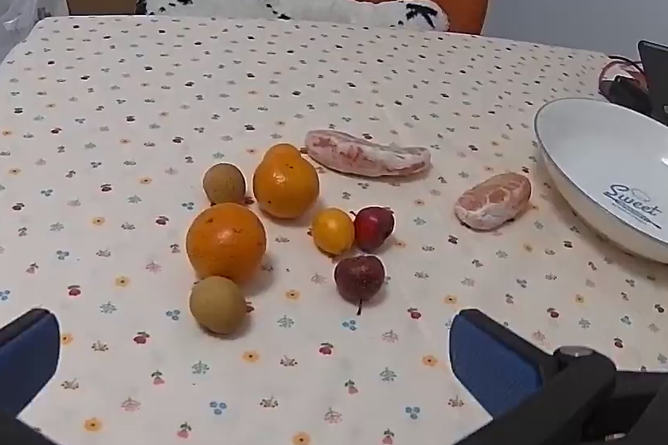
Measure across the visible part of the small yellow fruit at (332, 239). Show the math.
True span: about 2.8 cm
Edges: (332, 208), (332, 257)
Span in the image = 257 - 208 = 49 px
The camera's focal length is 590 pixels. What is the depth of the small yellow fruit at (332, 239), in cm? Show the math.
Depth = focal length * true span / span in the image = 590 * 2.8 / 49 = 33.7 cm
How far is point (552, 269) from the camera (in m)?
0.34
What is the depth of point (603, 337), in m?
0.29
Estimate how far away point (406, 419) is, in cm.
25.1
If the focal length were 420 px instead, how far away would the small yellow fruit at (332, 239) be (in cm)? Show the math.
Depth = focal length * true span / span in the image = 420 * 2.8 / 49 = 24.0 cm
